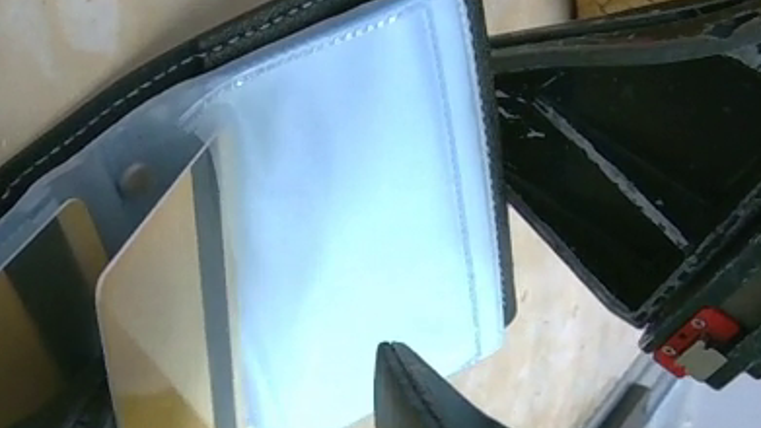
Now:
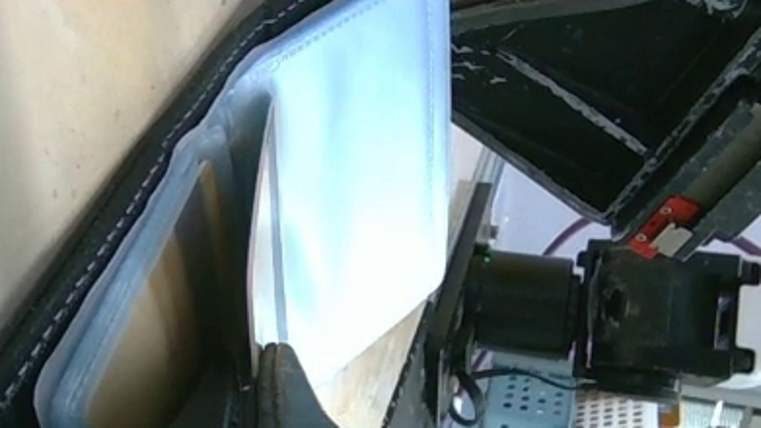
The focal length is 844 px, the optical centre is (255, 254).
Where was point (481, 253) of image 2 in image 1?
out of view
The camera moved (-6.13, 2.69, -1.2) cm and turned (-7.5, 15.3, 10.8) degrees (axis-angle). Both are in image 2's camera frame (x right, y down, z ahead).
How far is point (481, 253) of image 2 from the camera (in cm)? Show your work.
Match in image 1: out of view, so can't triangulate
Estimated depth ~ 50.9 cm
